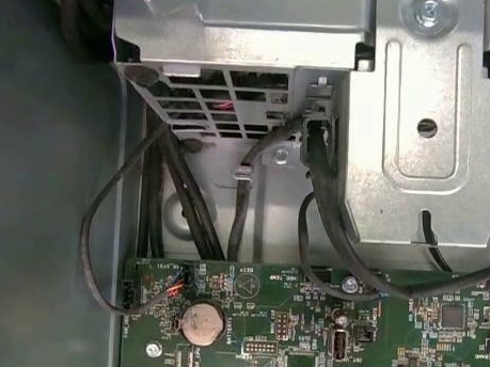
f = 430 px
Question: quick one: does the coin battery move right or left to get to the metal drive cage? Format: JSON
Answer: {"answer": "right"}

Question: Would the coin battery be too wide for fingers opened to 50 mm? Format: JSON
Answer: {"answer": false}

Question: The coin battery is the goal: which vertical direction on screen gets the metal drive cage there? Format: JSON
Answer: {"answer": "down"}

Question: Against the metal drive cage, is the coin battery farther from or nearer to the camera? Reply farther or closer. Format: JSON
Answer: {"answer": "farther"}

